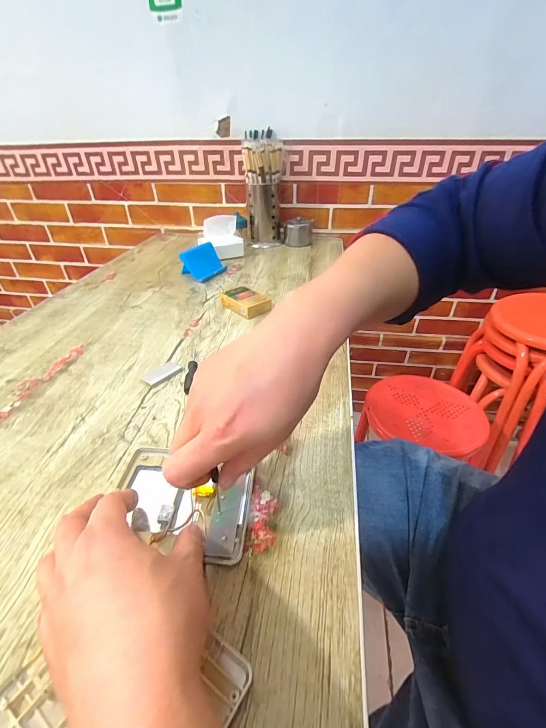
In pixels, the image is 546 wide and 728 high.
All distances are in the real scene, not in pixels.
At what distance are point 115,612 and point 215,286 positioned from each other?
25.06 inches

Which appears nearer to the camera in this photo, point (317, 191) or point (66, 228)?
point (317, 191)

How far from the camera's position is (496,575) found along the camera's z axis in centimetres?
26.3

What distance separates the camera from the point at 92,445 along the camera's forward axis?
36.2 cm

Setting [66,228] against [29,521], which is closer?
[29,521]

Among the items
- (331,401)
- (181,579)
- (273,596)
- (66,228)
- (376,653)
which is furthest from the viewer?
(66,228)

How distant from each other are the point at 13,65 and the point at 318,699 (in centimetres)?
145.8

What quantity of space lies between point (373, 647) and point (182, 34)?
1.542m

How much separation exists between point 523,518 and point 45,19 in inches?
53.92

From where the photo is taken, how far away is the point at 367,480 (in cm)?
43.5

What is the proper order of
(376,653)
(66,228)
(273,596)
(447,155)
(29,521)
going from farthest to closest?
(66,228) → (447,155) → (376,653) → (29,521) → (273,596)

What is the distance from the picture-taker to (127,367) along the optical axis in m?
0.483

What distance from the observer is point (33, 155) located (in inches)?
39.56

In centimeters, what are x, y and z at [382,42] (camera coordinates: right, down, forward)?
(21.4, -62.9, 65.2)

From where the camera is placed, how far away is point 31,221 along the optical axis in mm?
1140

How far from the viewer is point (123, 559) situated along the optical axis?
184 millimetres

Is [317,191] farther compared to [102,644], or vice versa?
[317,191]

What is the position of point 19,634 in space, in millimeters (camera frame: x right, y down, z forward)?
(-174, 186, 228)

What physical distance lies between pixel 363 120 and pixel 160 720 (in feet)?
3.817

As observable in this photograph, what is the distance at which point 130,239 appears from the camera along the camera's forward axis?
3.726ft

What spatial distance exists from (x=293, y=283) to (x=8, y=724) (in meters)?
0.677

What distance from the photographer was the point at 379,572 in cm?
42.1

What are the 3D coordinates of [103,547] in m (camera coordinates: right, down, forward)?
(-0.097, 0.105, 0.191)
